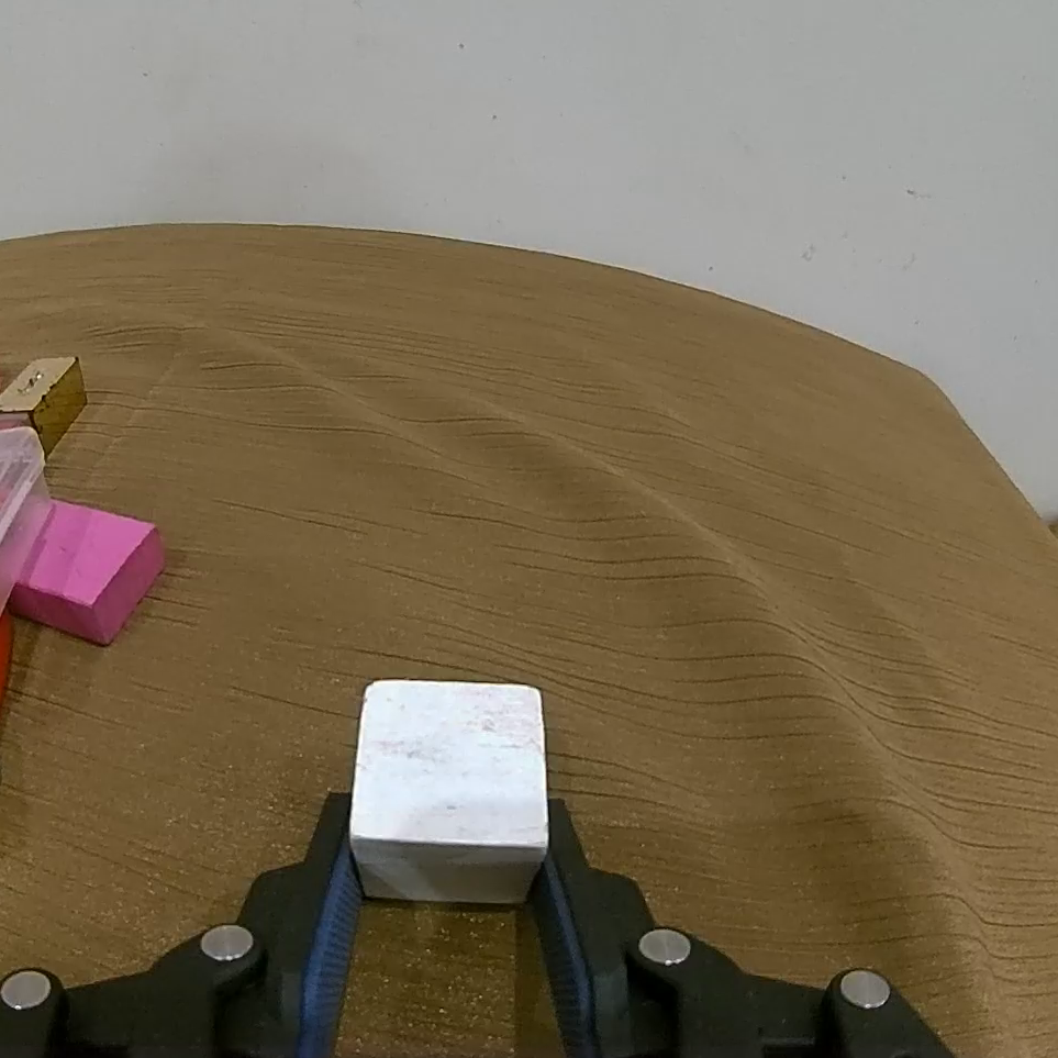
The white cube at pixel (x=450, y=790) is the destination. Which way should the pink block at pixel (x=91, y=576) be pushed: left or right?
right

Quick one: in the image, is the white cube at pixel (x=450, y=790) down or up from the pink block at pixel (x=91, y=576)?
down

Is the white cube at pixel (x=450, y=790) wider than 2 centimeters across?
yes

